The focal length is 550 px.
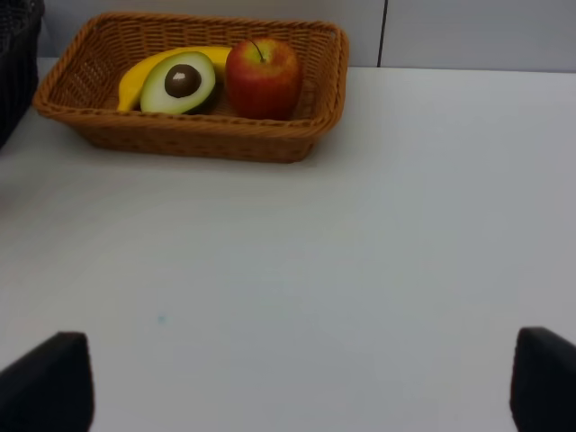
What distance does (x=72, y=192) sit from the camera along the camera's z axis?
0.54 meters

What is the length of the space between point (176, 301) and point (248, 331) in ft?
0.22

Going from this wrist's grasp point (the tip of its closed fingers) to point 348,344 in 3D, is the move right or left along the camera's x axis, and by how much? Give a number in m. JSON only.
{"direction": "right", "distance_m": 0.044}

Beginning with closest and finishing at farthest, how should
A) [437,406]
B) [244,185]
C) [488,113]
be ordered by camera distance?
1. [437,406]
2. [244,185]
3. [488,113]

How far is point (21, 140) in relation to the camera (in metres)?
0.59

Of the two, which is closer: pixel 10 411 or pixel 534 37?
pixel 10 411

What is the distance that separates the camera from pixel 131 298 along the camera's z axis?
0.46 meters

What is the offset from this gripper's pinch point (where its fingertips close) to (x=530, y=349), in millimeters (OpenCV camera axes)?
(47, -3, -7)

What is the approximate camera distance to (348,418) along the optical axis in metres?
0.39

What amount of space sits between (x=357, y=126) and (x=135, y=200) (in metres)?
0.26

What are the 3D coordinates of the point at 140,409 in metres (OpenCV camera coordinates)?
(-0.107, 0.137, 0.395)

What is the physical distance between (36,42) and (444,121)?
1.485ft

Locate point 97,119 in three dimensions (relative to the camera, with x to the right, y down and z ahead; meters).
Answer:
(-0.179, -0.091, 0.513)

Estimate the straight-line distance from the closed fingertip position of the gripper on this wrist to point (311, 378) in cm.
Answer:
30.8

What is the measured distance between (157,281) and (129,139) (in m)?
0.17

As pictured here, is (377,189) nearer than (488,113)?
Yes

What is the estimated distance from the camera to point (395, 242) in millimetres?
506

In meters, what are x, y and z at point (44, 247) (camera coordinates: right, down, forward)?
(-0.218, 0.027, 0.490)

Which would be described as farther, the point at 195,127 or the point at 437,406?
the point at 195,127

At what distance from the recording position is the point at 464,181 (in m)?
0.56

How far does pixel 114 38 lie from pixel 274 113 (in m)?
0.24

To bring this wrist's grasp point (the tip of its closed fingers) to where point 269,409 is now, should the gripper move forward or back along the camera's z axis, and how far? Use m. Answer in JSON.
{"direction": "forward", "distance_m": 0.277}

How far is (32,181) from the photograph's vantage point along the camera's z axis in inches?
21.48

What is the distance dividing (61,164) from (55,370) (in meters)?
0.50

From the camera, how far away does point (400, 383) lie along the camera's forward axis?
413 millimetres

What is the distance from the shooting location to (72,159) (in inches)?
22.38

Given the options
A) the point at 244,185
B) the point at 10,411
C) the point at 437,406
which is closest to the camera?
the point at 10,411
